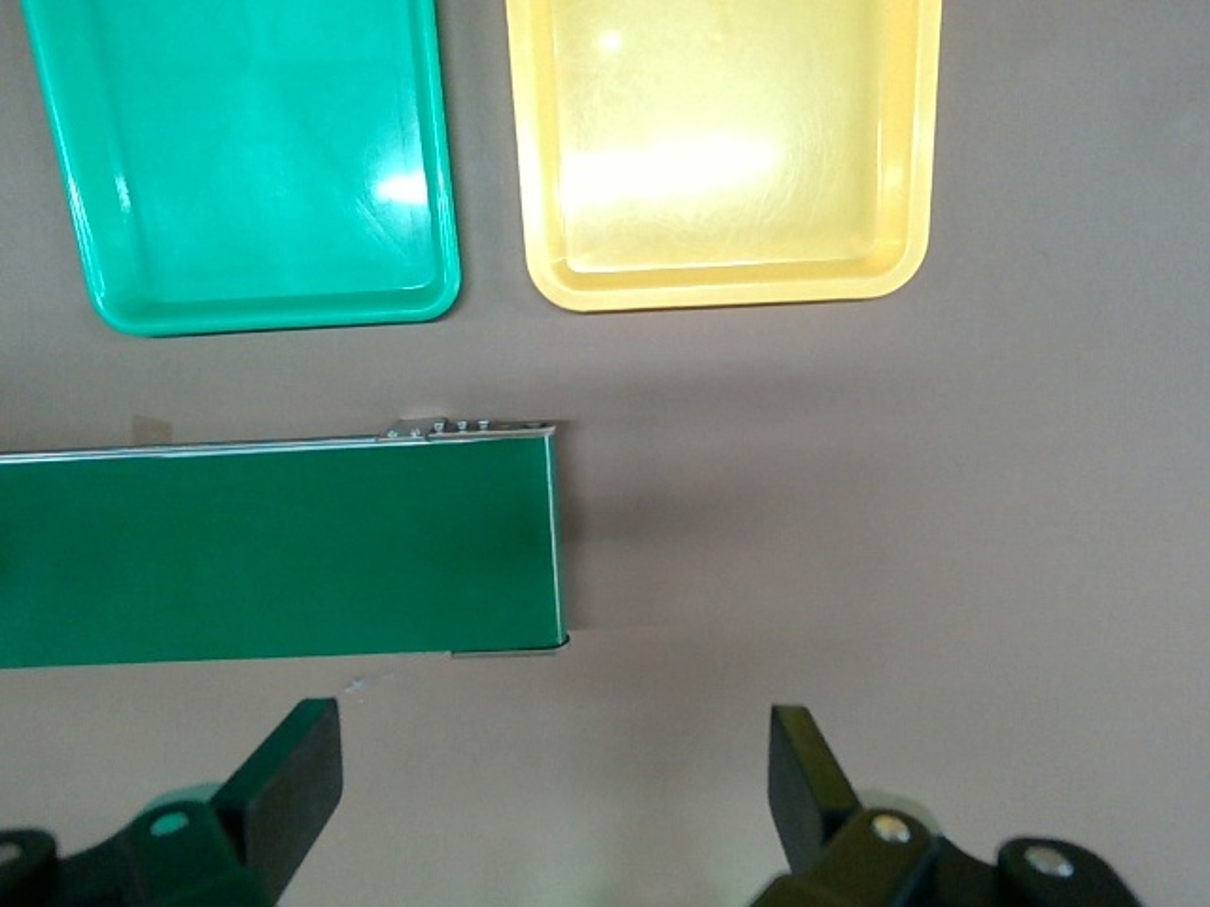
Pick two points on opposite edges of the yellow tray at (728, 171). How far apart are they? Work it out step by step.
Physical size ≈ 26.5 cm
Edges: (520, 155), (933, 155)
Size in the image = 933 - 520 = 413 px
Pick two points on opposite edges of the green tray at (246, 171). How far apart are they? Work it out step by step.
Physical size ≈ 25.4 cm
Edges: (61, 170), (448, 148)
Size in the image = sqrt((448 - 61)^2 + (170 - 148)^2) = 388 px
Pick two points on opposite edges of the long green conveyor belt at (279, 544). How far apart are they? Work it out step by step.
Physical size ≈ 15.1 cm
Edges: (276, 442), (283, 656)
Size in the image = sqrt((283 - 276)^2 + (656 - 442)^2) = 214 px
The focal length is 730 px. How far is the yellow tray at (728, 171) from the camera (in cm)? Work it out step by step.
Distance = focal length * physical size / size in the image = 730 * 26.5 / 413 = 46.8 cm
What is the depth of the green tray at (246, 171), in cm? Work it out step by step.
Distance = focal length * physical size / size in the image = 730 * 25.4 / 388 = 47.8 cm
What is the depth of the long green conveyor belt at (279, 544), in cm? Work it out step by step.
Distance = focal length * physical size / size in the image = 730 * 15.1 / 214 = 51.5 cm
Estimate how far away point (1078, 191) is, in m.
0.496
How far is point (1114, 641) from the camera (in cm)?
58.2
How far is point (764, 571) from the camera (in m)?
0.568
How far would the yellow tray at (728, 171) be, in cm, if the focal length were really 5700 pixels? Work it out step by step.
Distance = focal length * physical size / size in the image = 5700 * 26.5 / 413 = 365.7 cm
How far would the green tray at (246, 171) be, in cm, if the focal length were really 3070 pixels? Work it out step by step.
Distance = focal length * physical size / size in the image = 3070 * 25.4 / 388 = 201.0 cm
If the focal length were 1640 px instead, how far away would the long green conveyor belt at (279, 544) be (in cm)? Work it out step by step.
Distance = focal length * physical size / size in the image = 1640 * 15.1 / 214 = 115.7 cm
